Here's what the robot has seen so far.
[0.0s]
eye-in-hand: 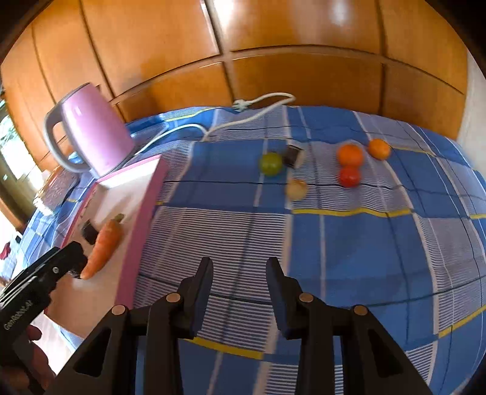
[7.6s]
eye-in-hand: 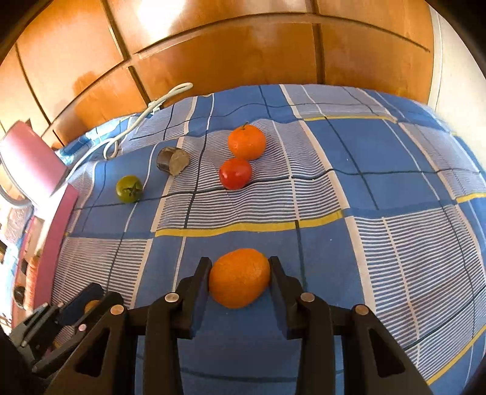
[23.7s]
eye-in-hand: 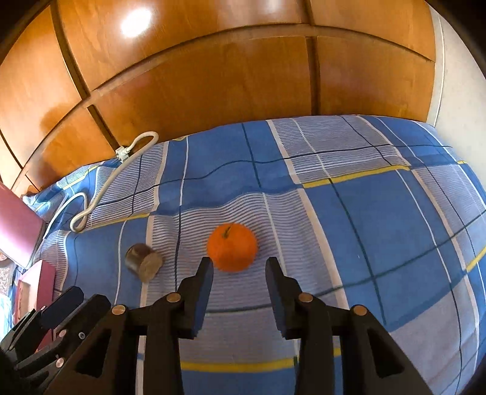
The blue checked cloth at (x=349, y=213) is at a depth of 15.4 centimetres.
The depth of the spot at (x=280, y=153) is 22.0 centimetres.
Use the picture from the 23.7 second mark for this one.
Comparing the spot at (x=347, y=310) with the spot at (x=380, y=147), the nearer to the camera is the spot at (x=347, y=310).
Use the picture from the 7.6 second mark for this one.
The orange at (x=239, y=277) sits 9.6 centimetres from the camera.
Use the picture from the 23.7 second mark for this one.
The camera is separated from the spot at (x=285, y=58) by 21.0 centimetres.
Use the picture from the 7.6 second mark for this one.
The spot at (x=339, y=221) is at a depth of 12.5 centimetres.
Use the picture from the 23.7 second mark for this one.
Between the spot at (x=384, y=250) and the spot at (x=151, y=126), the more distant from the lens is the spot at (x=151, y=126).
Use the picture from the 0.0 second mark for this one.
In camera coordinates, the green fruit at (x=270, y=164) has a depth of 23.9 centimetres.
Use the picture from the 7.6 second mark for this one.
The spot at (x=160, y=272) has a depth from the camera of 13.6 centimetres.
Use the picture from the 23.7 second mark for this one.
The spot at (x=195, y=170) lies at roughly 23.2 centimetres from the camera.
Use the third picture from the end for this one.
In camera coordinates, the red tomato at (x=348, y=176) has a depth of 20.3 centimetres.
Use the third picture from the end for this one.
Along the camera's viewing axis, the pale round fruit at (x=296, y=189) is 20.8 centimetres out.
